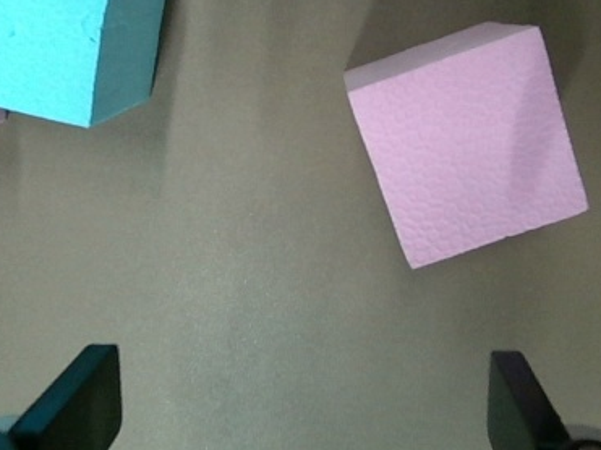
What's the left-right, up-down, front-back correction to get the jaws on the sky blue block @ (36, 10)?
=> left 3.2 in, up 3.9 in, forward 1.1 in
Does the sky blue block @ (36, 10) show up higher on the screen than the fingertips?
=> yes
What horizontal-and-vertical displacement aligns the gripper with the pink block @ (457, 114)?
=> right 1.7 in, up 2.7 in
